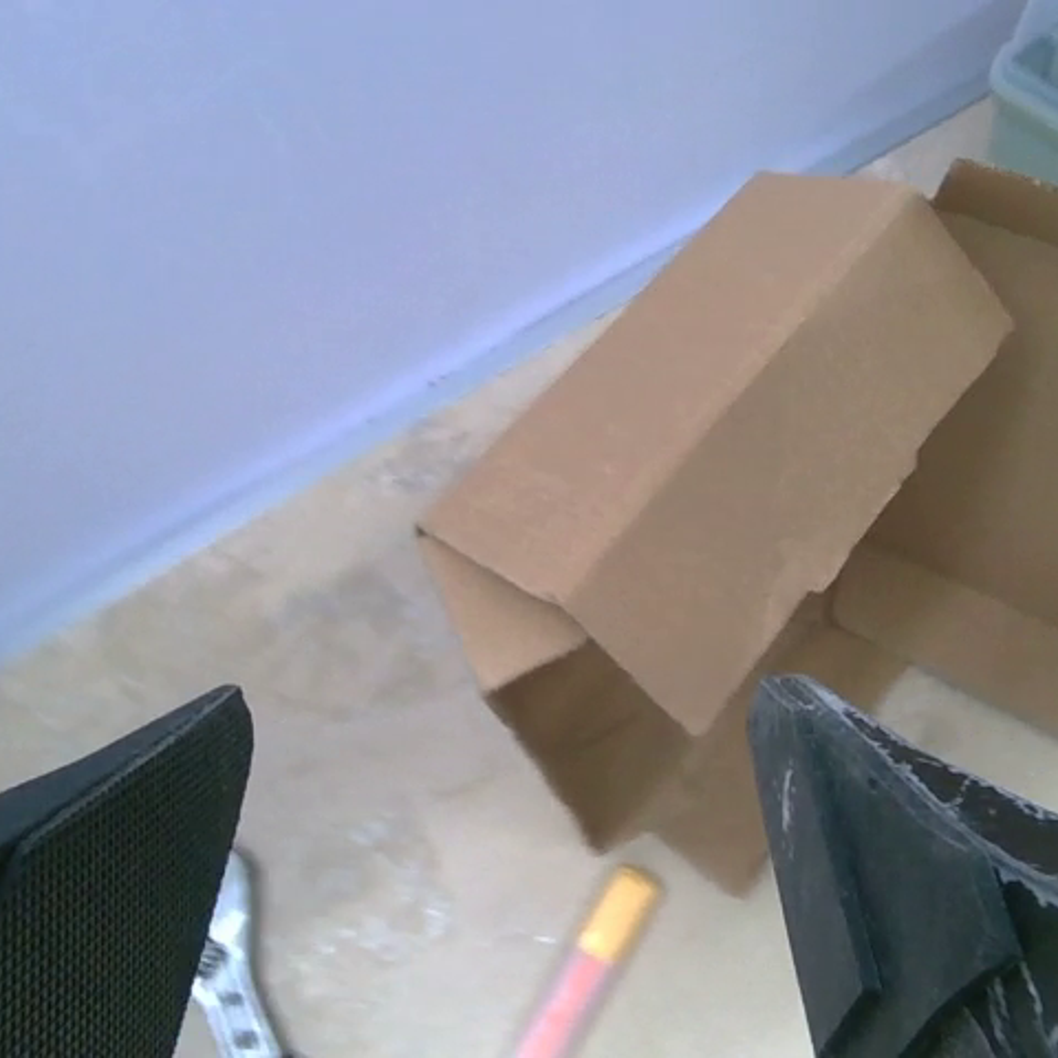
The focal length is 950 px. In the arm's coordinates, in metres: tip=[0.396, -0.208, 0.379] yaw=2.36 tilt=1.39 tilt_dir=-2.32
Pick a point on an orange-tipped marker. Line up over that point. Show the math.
Orange-tipped marker: at (631, 893)
Going straight down, the gripper lands at: (654, 970)
Gap right in the picture ~ -0.008 m
Gap up in the picture ~ 0.033 m
Picture right, in the arm's axes = (cos(yaw), sin(yaw)) = (cos(2.36), sin(2.36)) = (-0.710, 0.704)
Picture up, in the arm's axes = (-sin(yaw), cos(yaw)) = (-0.704, -0.710)
Move = gap right * picture right + gap up * picture up = -0.008 * (-0.710, 0.704) + 0.033 * (-0.704, -0.710) = (-0.018, -0.029) m
New position = tip + move = (0.396, -0.208) + (-0.018, -0.029) = (0.378, -0.237) m
Distance to move = sqrt((-0.018)**2 + (-0.029)**2) = 0.034 m
Lined up to begin with (within 0.02 m)? 0.034 >= 0.02, so no
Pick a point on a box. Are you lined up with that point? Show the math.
Box: at (995, 439)
Going straight down, the gripper lands at: (654, 970)
Gap right in the picture ~ 0.163 m
Gap up in the picture ~ 0.186 m
Picture right, in the arm's axes = (cos(yaw), sin(yaw)) = (cos(2.36), sin(2.36)) = (-0.710, 0.704)
Picture up, in the arm's axes = (-sin(yaw), cos(yaw)) = (-0.704, -0.710)
Move = gap right * picture right + gap up * picture up = 0.163 * (-0.710, 0.704) + 0.186 * (-0.704, -0.710) = (-0.247, -0.017) m
New position = tip + move = (0.396, -0.208) + (-0.247, -0.017) = (0.149, -0.225) m
Distance to move = sqrt((-0.247)**2 + (-0.017)**2) = 0.248 m
Lined up (within 0.02 m)? 0.248 >= 0.02, so no
